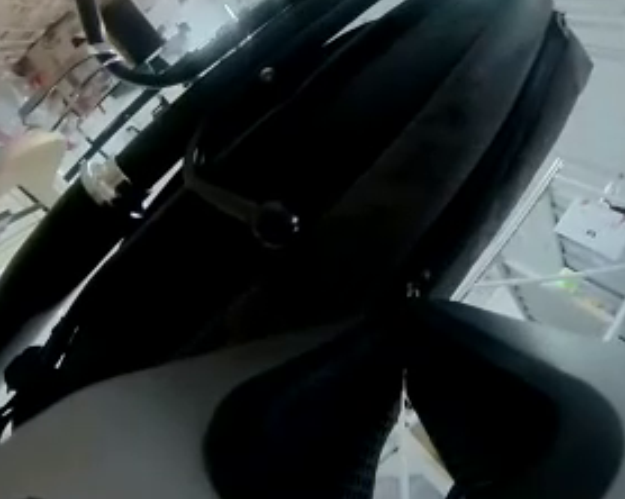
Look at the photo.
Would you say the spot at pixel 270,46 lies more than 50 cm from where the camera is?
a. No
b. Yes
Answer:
a.
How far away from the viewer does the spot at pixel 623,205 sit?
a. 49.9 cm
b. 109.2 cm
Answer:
b.
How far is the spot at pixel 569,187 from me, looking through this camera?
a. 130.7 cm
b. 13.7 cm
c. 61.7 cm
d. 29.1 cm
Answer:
a.
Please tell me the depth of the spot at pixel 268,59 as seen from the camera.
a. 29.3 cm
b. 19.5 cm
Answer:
b.
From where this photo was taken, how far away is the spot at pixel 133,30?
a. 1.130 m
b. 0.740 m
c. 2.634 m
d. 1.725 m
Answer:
d.
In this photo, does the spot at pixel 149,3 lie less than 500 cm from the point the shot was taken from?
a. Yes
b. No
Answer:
a.
